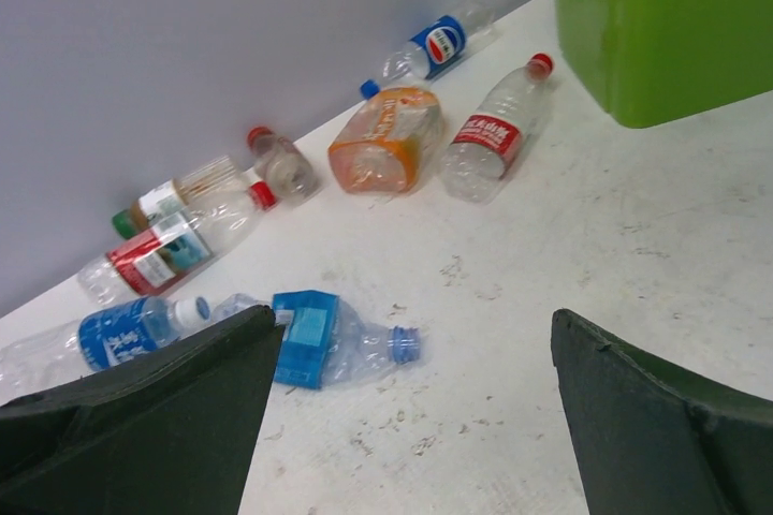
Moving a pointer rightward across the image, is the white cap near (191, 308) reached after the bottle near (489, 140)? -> No
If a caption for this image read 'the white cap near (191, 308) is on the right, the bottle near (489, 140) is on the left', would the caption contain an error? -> Yes
